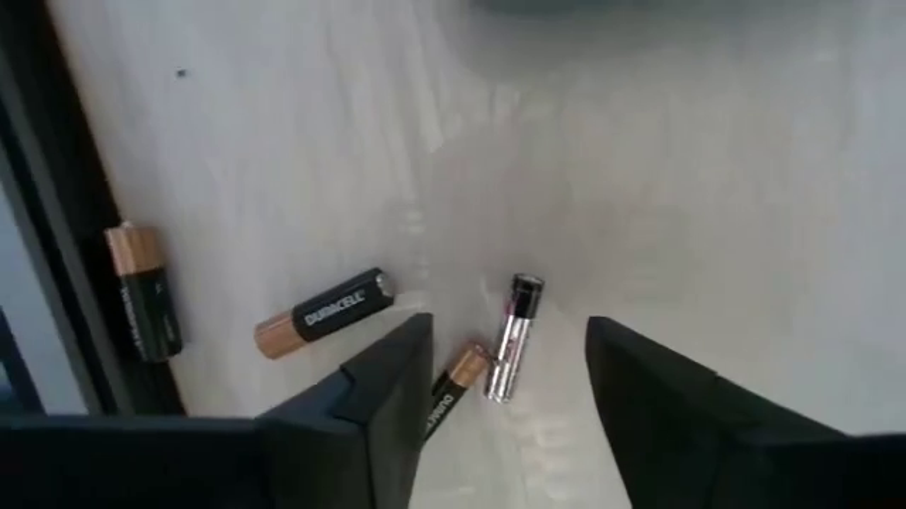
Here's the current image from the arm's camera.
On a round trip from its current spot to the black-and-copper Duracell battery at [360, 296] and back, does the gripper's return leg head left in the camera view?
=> No
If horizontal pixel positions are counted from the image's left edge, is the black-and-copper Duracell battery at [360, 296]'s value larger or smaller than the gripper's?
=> Smaller
